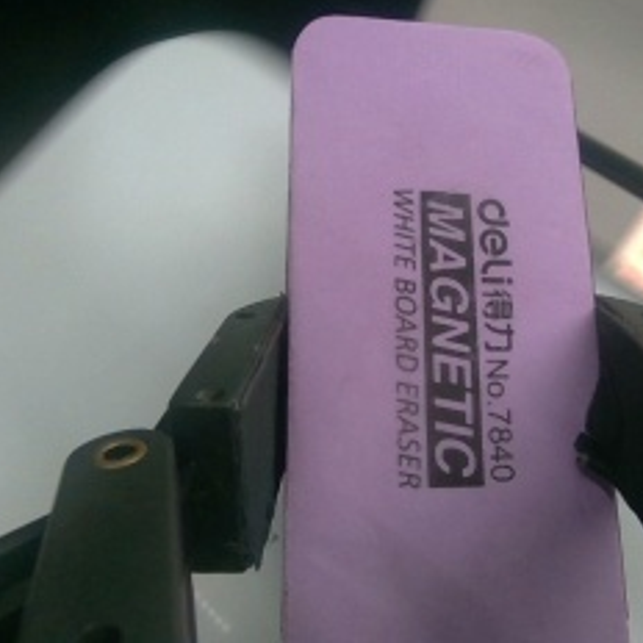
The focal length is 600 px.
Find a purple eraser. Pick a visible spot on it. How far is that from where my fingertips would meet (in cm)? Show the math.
Where the fingertips would meet: pixel (434, 345), depth: about 11.2 cm
Purple eraser: pixel (455, 544), depth: about 8.7 cm
Forward = object depth - fingertip depth = 8.7 - 11.2 = -2.5 cm
Right of the fingertips: about 0.1 cm
Down from the fingertips: about 2.8 cm
Distance = sqrt(forward^2 + right^2 + down^2) = sqrt((-2.5)^2 + 0.1^2 + 2.8^2) = 3.8 cm
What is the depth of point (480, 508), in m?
0.09
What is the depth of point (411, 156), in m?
0.10
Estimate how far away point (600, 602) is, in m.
0.09
